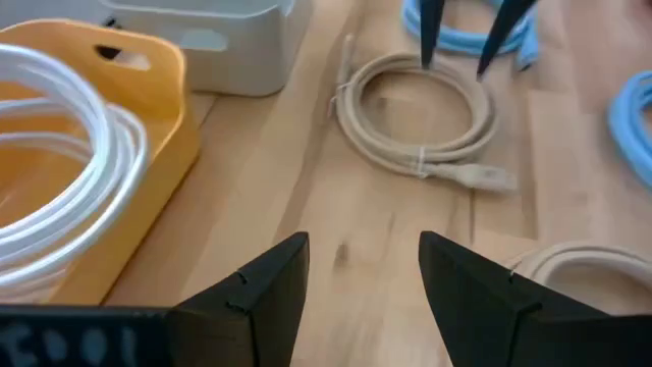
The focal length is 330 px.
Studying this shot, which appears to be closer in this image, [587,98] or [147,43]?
[147,43]

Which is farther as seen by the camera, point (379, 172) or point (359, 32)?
point (359, 32)

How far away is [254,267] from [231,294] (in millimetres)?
13

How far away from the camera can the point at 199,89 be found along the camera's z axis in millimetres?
309

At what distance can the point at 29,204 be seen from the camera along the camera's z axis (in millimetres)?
253

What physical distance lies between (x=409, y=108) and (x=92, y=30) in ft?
0.857

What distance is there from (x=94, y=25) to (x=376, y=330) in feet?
0.966

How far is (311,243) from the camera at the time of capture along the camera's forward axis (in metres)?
0.241

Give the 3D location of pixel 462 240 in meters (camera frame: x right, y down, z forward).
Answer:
(0.097, 0.039, 0.241)

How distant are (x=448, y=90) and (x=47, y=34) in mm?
336

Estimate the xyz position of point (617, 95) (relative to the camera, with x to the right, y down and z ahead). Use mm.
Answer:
(280, -89, 316)

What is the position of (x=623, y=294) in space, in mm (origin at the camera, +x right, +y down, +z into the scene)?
(197, 72, 219)

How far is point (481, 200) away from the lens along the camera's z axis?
0.257m

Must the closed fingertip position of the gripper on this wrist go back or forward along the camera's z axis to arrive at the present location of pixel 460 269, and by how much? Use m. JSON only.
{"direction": "back", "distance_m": 0.032}

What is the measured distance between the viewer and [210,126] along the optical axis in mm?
300

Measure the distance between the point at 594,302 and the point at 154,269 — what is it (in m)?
0.300

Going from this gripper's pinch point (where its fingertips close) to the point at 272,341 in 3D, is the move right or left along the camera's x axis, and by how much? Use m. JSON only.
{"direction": "left", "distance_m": 0.023}

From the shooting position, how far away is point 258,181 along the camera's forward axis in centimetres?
26.9

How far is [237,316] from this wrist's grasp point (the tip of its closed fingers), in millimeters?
59

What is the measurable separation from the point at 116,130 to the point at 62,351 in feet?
0.688

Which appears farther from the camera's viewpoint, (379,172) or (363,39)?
(363,39)

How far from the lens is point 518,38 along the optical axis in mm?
337

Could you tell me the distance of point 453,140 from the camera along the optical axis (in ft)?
0.944

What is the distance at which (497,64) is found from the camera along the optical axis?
34.1 centimetres

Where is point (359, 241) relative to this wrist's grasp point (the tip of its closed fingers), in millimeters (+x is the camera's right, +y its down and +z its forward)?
(12, 20, 132)
